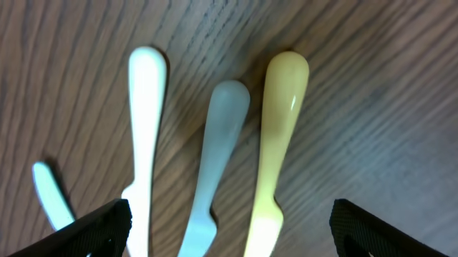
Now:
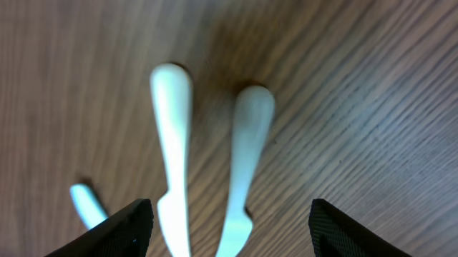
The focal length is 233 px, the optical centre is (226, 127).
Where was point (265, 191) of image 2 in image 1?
[232, 195]
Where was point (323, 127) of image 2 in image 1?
[296, 133]
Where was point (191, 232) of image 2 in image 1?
[152, 232]
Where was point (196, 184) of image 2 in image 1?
[162, 178]
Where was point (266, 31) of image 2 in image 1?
[248, 26]
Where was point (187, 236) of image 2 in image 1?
[147, 236]
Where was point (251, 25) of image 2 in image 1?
[234, 19]
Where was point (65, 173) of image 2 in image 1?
[31, 150]
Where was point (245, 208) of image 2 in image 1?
[211, 211]
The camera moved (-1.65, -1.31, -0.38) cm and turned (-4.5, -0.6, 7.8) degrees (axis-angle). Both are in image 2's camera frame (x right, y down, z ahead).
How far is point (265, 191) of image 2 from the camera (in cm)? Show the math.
In image 1: (232, 195)
Lens distortion: small
With the camera's turn undone = (232, 195) rotated by (4.5, 0.6, -7.8) degrees = (242, 174)
Parallax in x = 242 - 265 = -23 px
Pixels from centre = 242 - 226 = 16 px
Depth = (focal length * move right - pixels from centre * move ahead) / parallax = (233 * (-1.65) - 16 * (-0.38)) / (-23) = (-384.45 - (-6.08)) / (-23) = -378.37 / (-23) = 16.5 cm
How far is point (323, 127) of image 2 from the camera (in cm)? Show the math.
In image 1: (296, 133)
Lens distortion: small
With the camera's turn undone = (296, 133) rotated by (4.5, 0.6, -7.8) degrees = (298, 105)
Parallax in x = 298 - 323 = -25 px
Pixels from centre = 298 - 226 = 72 px
Depth = (focal length * move right - pixels from centre * move ahead) / parallax = (233 * (-1.65) - 72 * (-0.38)) / (-25) = (-384.45 - (-27.36)) / (-25) = -357.09 / (-25) = 14.3 cm
